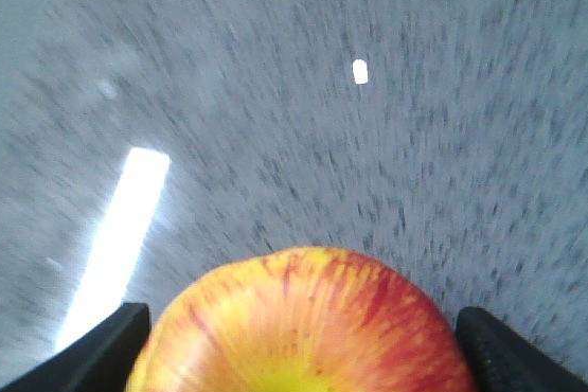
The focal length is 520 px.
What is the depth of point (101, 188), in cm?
20.1
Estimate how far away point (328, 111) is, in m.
0.202
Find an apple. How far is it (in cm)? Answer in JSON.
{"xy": [301, 367], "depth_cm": 8.9}
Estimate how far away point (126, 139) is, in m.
0.206
